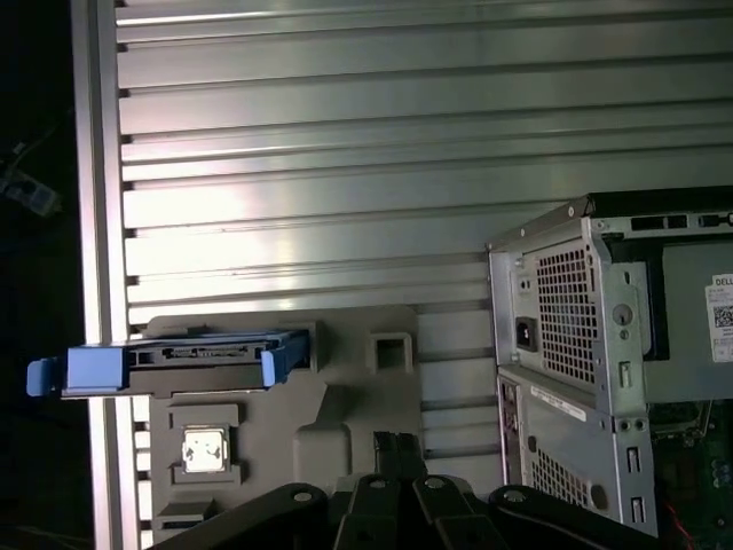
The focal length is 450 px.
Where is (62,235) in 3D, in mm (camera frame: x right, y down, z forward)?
(-799, -119, 1178)

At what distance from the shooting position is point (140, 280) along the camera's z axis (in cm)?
37.3

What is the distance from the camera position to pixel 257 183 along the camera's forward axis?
0.38m

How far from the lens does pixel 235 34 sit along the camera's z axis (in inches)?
15.07

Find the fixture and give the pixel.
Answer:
(343,390)

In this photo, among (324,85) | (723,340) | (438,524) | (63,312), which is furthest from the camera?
(63,312)

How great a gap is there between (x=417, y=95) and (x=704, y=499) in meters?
0.40

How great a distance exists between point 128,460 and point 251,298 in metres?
0.16

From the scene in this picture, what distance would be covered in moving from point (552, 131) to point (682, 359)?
9.26 inches

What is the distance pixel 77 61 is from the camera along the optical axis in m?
0.38

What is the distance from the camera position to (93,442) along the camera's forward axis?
0.36m

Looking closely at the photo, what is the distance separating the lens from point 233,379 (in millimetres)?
216

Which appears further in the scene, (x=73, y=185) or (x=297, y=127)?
(x=73, y=185)

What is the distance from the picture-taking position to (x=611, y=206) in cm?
20.8

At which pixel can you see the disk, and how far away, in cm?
(189, 362), 21.7 cm

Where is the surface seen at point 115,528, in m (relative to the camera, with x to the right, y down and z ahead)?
(-0.204, 0.201, 0.363)

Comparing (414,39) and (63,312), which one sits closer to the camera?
(414,39)

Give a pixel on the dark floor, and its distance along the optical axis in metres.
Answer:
(36,115), 1.190 metres

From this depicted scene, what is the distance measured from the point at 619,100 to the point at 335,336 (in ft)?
1.04

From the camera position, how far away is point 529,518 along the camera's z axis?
0.10m
